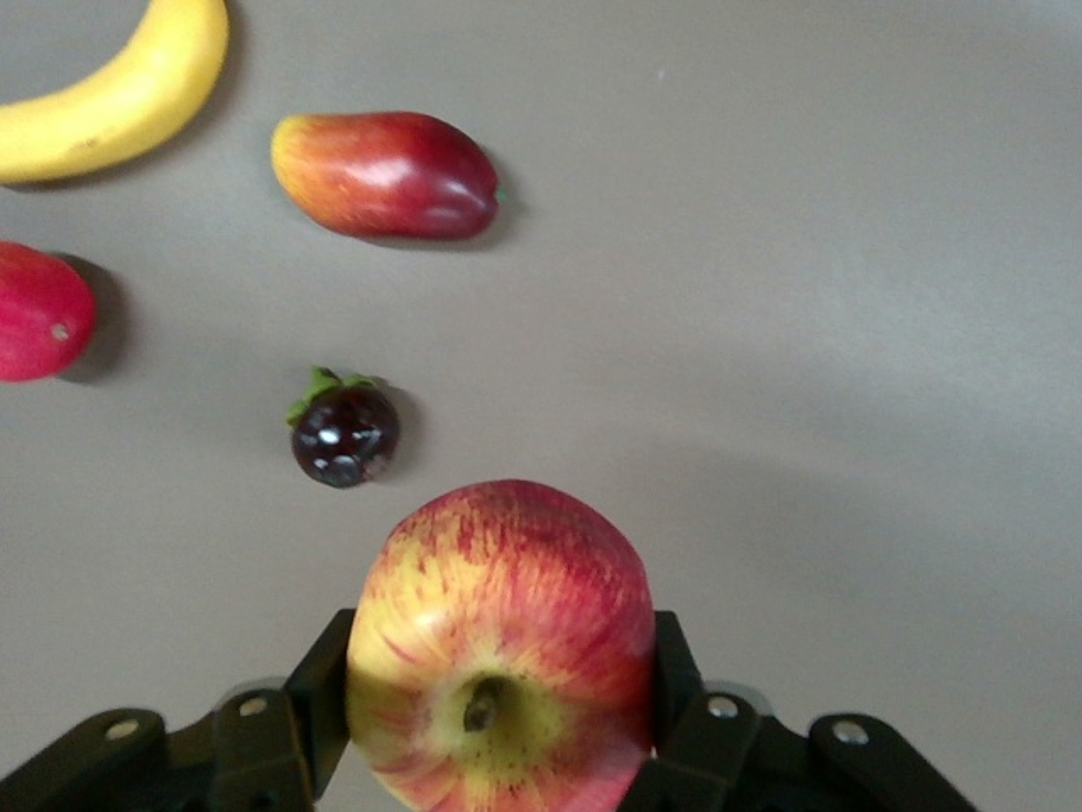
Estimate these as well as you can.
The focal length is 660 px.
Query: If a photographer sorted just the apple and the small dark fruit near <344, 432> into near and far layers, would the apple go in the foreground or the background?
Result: the foreground
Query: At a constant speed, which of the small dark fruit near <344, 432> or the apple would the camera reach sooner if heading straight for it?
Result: the apple
